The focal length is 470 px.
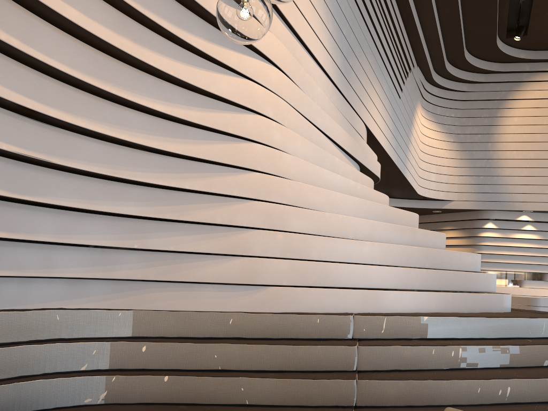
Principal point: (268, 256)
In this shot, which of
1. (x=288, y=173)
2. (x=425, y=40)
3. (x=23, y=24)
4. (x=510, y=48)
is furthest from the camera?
(x=510, y=48)

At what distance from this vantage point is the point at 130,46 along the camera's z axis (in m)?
2.23

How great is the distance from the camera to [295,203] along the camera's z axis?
10.5 ft

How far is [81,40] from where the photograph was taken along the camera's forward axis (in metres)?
2.13

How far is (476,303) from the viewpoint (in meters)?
3.98

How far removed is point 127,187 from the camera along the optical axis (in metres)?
2.59

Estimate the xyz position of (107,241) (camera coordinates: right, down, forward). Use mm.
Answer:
(-889, -85, 2601)

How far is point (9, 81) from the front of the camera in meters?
1.89

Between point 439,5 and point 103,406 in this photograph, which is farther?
point 439,5

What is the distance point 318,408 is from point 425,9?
7013 millimetres

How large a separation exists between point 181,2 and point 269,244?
1.45m

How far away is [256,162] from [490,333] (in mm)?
2229

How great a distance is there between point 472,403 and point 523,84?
9.16m

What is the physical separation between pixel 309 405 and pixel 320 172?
5.57 ft

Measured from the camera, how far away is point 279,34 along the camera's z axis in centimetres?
315

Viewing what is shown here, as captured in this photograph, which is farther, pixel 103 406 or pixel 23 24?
pixel 103 406

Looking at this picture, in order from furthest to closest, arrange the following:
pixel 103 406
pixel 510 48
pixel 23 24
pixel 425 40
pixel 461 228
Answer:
pixel 461 228 > pixel 510 48 > pixel 425 40 > pixel 103 406 > pixel 23 24

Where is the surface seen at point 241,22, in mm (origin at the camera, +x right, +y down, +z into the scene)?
(-78, -667, 1347)

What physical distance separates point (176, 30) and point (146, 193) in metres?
0.87

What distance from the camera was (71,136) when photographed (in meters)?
2.27

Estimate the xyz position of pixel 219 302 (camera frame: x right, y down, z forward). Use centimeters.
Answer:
(-31, 29, 294)

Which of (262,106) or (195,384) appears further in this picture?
(262,106)

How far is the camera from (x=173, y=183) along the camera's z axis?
2686 millimetres
